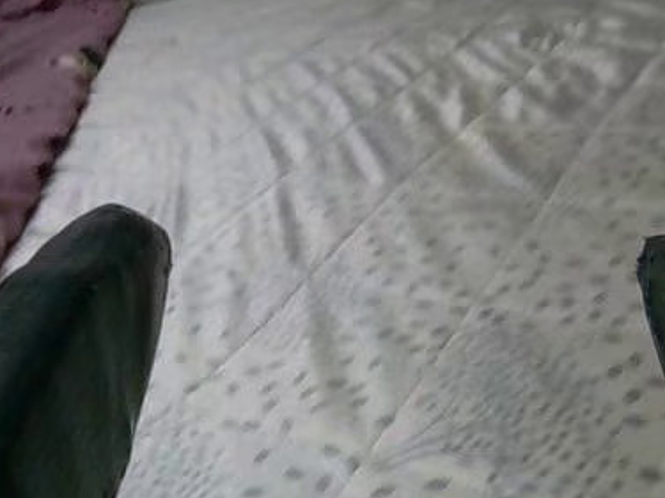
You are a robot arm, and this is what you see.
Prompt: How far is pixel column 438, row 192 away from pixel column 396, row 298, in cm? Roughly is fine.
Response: 11 centimeters.

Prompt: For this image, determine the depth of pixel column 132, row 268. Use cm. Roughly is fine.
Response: 9 centimeters.

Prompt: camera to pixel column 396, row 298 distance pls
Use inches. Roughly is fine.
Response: 14 inches.

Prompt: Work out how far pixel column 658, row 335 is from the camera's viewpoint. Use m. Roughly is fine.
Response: 0.10 meters.

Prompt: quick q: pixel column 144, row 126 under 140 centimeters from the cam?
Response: Yes.

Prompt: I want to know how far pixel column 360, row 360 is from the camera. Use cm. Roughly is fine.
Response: 33 centimeters.

